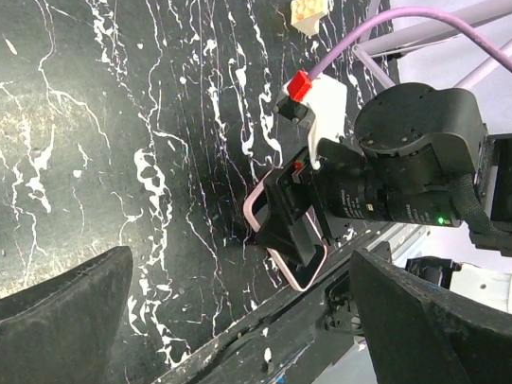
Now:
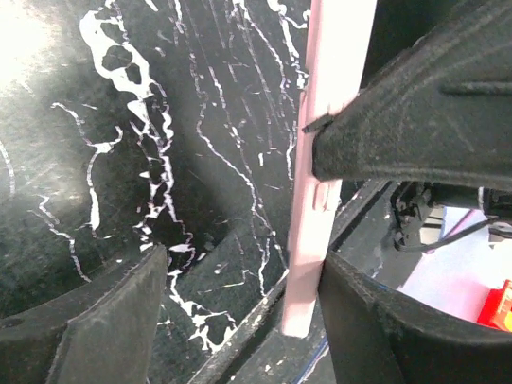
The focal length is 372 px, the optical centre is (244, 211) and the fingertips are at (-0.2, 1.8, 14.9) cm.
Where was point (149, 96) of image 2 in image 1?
[162, 194]
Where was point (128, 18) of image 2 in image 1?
[158, 153]
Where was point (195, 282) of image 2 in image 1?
[168, 312]
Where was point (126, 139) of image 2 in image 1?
[144, 216]
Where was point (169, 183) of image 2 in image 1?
[164, 245]
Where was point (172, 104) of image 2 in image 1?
[174, 200]
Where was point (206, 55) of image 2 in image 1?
[199, 176]
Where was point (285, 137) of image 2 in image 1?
[243, 231]
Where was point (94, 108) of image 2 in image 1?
[131, 197]
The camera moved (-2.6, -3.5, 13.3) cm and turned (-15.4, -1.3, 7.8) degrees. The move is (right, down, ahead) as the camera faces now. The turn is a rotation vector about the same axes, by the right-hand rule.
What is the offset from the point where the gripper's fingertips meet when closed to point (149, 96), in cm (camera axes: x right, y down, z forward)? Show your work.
Same point in image 1: (162, 194)
Lens distortion: small, but the point shifts too little to triangulate reliably
Estimated depth: about 19.0 cm
Right of the camera = (x - centre x) * depth / focal length = (149 - 244) * 19.0 / 372 = -4.9 cm
Down from the camera = (y - centre y) * depth / focal length = (96 - 211) * 19.0 / 372 = -5.9 cm
From the fingertips = (right, down, depth) - fingertips = (-4.9, -5.9, 19.0) - (-0.2, 1.8, 14.9) = (-4.7, -7.7, 4.1) cm
Between the fingers? no
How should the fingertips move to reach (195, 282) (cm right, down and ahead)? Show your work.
Same point in image 1: (168, 312)
Lens distortion: small
Corrected for the turn = (168, 312) rotated by (15.4, 1.3, -7.8) degrees = (187, 218)
Parallax in y = 218 - 282 = -64 px
Pixels from centre = 218 - 211 = 7 px
Depth = (focal length * move down - pixels from centre * move ahead) / parallax = (372 * (-3.5) - 7 * 13.3) / (-64) = (-1302 - 93.1) / (-64) = -1395.1 / (-64) = 21.8 cm
Right of the camera = (x - centre x) * depth / focal length = (195 - 244) * 21.8 / 372 = -2.9 cm
Down from the camera = (y - centre y) * depth / focal length = (282 - 211) * 21.8 / 372 = 4.2 cm
From the fingertips = (right, down, depth) - fingertips = (-2.9, 4.2, 21.8) - (-0.2, 1.8, 14.9) = (-2.7, 2.4, 6.9) cm
Between the fingers? no
